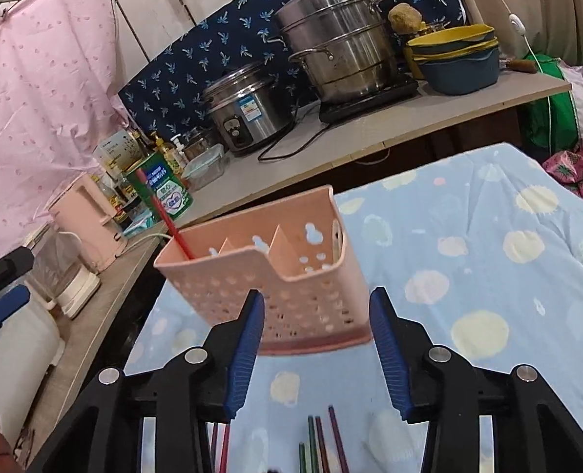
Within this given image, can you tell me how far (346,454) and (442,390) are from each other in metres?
0.197

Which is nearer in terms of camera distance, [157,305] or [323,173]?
[157,305]

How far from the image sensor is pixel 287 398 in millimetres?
269

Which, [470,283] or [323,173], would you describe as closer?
[470,283]

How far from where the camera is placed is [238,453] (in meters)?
0.239

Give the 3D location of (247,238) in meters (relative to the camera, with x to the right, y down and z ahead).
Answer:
(-0.044, 0.002, 0.306)

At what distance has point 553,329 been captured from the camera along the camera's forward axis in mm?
177

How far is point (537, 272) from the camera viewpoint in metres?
0.225

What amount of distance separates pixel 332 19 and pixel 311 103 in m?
0.538

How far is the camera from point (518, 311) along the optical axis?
21.1 centimetres

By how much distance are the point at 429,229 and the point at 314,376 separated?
8.84 inches

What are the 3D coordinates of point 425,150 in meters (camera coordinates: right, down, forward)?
(0.325, -0.210, 0.669)

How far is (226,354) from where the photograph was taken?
0.274ft

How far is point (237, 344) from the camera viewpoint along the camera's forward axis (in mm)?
88

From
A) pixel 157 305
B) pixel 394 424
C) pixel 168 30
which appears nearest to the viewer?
pixel 394 424

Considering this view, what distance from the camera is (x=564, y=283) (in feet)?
0.650

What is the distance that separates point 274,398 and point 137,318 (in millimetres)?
599
